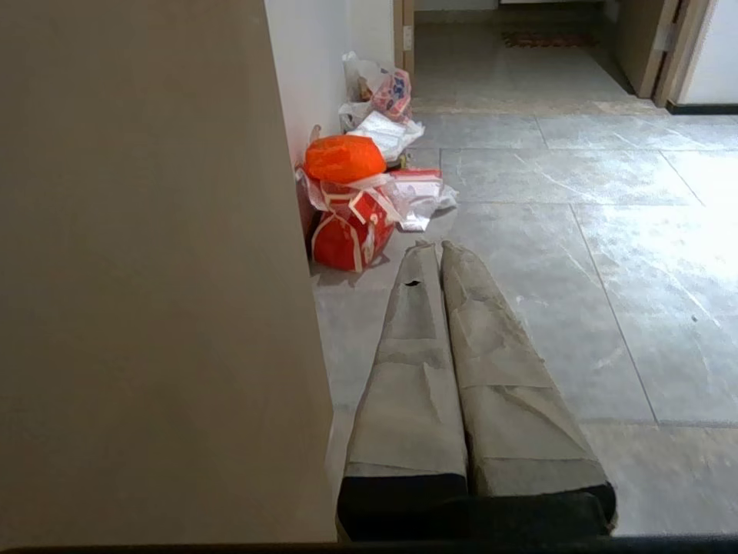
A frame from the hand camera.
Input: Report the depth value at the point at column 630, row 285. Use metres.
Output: 1.196 m, roughly.
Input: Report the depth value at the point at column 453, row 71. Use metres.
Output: 2.646 m, roughly.
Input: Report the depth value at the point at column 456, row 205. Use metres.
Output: 1.546 m, roughly.
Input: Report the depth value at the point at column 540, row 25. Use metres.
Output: 3.424 m, roughly.
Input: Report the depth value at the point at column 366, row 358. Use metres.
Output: 1.066 m, roughly.
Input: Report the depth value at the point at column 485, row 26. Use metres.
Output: 3.471 m, roughly.
